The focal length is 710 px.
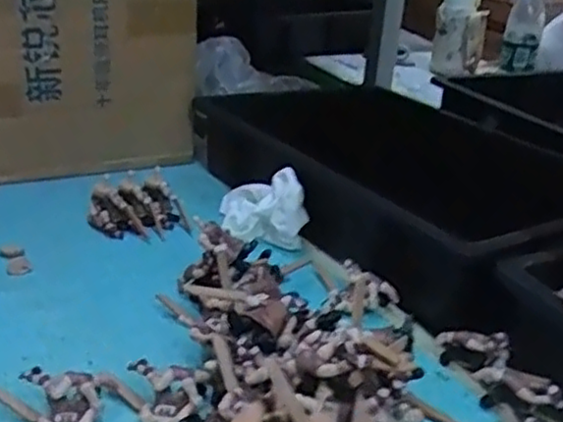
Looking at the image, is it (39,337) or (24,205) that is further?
(24,205)

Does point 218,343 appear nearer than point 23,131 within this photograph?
Yes

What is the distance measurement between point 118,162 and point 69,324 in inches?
12.25

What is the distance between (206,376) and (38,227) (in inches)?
12.88

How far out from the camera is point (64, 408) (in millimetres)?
472

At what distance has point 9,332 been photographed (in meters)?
0.571

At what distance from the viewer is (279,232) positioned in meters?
0.703

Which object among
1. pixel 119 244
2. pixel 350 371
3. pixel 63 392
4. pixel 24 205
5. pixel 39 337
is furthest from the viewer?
pixel 24 205

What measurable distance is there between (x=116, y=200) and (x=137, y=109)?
6.23 inches

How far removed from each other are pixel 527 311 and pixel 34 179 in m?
0.568

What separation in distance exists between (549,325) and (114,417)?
0.324 m

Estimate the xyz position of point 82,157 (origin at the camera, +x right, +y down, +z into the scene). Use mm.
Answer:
(-238, -64, 841)

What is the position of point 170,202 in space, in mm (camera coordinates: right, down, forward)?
(-119, -9, 756)

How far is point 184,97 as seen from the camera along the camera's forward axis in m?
0.862

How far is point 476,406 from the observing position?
53.0 centimetres

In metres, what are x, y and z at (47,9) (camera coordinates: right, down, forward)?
(-0.248, -0.214, 0.749)

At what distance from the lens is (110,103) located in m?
0.825

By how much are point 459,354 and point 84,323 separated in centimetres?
30.8

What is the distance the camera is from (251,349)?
0.458 metres

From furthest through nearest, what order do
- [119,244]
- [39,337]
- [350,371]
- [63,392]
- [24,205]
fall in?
[24,205]
[119,244]
[39,337]
[63,392]
[350,371]

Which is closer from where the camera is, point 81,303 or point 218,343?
point 218,343

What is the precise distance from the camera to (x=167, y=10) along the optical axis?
798mm

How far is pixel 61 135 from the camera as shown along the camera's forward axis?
81.9 centimetres
